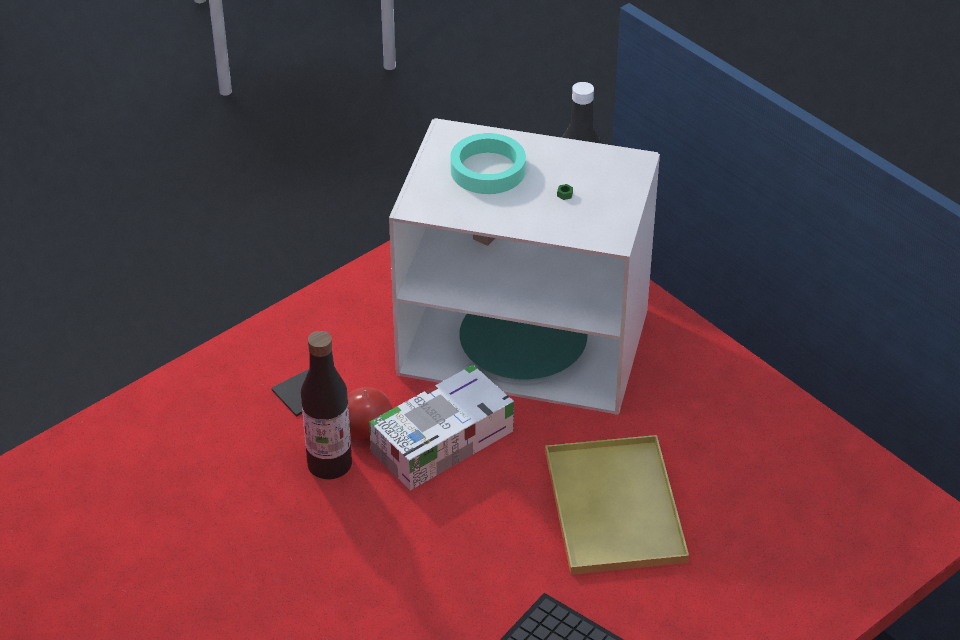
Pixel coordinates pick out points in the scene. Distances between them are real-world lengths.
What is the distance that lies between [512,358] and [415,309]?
155 millimetres

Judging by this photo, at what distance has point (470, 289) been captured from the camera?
2.618 m

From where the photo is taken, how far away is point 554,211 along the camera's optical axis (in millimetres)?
2516

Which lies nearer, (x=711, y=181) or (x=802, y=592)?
(x=802, y=592)

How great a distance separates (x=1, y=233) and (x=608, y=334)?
1.860m

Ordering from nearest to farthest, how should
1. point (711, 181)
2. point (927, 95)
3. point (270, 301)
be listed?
point (711, 181) < point (270, 301) < point (927, 95)

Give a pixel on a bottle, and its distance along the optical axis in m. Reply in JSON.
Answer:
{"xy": [325, 412], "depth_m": 2.476}

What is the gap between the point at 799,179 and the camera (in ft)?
9.423

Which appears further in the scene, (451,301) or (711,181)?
(711,181)

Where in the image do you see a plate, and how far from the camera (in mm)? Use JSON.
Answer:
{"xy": [519, 347], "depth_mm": 2734}

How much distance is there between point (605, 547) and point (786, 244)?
2.338ft

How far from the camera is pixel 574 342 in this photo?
2.729 m

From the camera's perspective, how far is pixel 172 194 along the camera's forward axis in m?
4.082

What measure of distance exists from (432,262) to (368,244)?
1318 mm

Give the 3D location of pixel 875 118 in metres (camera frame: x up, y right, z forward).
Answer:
(0.448, 0.878, 4.271)

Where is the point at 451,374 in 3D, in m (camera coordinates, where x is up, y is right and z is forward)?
(-0.077, -0.040, 2.700)

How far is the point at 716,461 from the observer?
2.587 meters

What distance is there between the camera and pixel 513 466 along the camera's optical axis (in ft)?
8.466

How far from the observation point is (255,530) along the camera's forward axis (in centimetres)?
249.9
